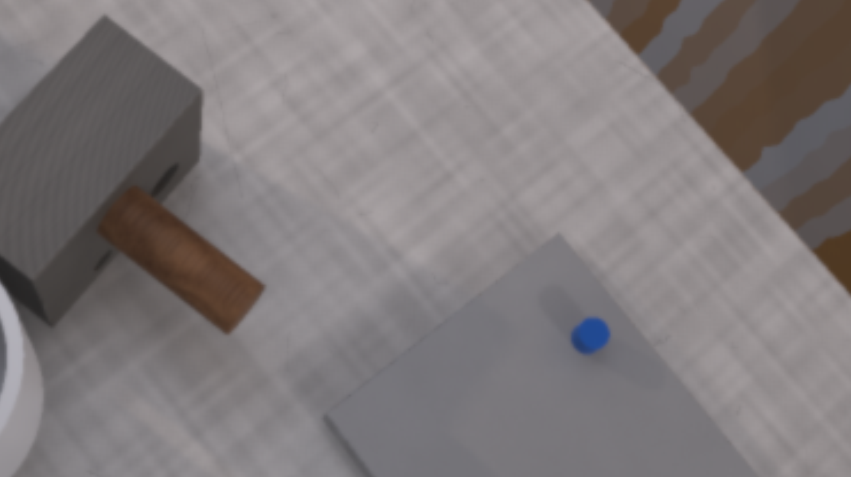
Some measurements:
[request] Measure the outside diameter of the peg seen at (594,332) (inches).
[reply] ~0.4 inches
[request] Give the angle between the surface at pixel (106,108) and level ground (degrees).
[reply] ~0°
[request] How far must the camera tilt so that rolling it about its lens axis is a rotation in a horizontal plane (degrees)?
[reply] ~18°
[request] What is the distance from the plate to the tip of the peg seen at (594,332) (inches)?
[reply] ~0.4 inches
